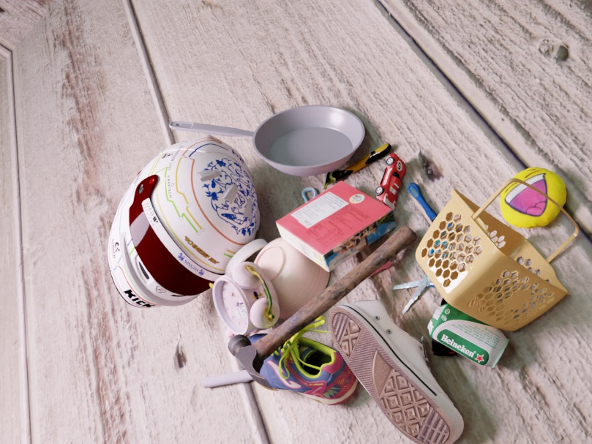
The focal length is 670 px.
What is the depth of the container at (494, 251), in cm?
84.5
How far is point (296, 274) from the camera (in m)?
1.11
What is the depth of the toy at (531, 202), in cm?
94.2
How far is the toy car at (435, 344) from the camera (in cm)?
94.0
